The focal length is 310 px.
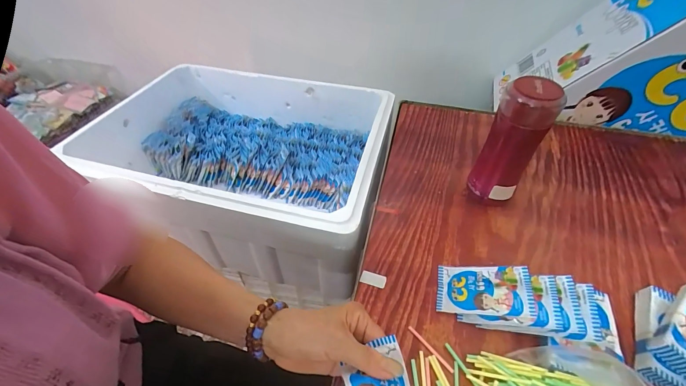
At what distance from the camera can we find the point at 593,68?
0.572 meters

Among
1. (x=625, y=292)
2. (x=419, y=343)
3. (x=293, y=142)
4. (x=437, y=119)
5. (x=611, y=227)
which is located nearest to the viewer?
(x=419, y=343)

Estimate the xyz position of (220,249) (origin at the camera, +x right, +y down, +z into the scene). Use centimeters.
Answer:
(-22.0, 10.3, 56.2)

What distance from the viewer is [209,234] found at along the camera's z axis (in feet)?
1.761

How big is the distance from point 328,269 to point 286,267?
8.3 cm

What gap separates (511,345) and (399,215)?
0.215 metres

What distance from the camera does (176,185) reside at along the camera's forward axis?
0.492m

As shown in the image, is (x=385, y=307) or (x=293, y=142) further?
(x=293, y=142)

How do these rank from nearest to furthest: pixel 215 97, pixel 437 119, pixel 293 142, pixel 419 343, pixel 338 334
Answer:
1. pixel 338 334
2. pixel 419 343
3. pixel 437 119
4. pixel 293 142
5. pixel 215 97

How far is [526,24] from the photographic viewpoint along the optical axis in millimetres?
614

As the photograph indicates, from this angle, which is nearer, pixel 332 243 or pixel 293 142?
pixel 332 243

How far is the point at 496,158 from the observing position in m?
0.434

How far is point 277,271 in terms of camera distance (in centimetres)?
57.4

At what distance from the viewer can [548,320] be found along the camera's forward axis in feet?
1.091

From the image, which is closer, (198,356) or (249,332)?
(249,332)

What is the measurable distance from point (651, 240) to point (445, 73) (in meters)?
0.553

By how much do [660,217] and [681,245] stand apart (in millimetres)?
50

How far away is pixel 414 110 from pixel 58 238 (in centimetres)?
60.3

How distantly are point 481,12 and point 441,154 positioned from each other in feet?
0.765

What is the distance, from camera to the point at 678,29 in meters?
0.493

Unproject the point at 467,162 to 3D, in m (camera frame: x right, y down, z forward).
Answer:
(0.224, -0.056, 0.562)

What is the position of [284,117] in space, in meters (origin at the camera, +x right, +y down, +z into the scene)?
(-0.154, -0.200, 0.826)

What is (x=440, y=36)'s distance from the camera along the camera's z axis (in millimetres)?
583
